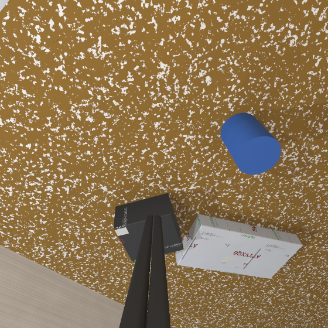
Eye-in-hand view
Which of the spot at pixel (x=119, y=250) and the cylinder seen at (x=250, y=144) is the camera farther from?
spot at pixel (x=119, y=250)
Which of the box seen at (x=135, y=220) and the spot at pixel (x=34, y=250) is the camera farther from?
spot at pixel (x=34, y=250)
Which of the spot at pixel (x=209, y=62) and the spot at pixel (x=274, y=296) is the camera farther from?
spot at pixel (x=274, y=296)
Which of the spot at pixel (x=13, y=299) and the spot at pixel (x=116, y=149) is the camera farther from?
spot at pixel (x=13, y=299)
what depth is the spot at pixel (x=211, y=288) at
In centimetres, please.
50.1
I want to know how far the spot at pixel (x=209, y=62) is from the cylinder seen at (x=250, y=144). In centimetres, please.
9.4
